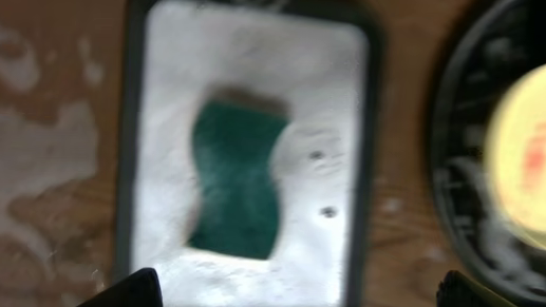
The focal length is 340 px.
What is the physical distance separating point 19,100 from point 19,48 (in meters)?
0.038

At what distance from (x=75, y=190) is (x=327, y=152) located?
0.659 feet

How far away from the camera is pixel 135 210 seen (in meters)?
0.273

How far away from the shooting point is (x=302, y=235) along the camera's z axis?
28.9 cm

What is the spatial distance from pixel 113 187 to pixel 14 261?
0.090 meters

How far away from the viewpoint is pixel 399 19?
30.2cm

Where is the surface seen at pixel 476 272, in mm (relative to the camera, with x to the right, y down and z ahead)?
(196, 115, 310)

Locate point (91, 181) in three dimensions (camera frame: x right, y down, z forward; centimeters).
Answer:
(-13.9, 2.2, 27.4)

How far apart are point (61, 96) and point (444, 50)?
12.68 inches

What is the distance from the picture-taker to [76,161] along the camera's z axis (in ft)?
0.896

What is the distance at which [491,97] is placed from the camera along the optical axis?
30.8 cm

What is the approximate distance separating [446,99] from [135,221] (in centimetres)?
28.5

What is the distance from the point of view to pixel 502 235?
0.312 metres

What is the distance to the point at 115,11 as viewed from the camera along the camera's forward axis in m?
0.274

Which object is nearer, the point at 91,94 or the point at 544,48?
the point at 91,94

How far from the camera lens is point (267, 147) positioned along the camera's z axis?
26.4 cm

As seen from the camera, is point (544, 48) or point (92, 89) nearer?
point (92, 89)

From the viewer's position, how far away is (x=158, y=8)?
0.890ft

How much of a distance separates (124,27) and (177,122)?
8.2 centimetres

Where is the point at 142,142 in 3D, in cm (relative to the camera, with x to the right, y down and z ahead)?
(-10.0, -0.8, 27.2)

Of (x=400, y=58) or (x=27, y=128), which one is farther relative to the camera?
(x=400, y=58)
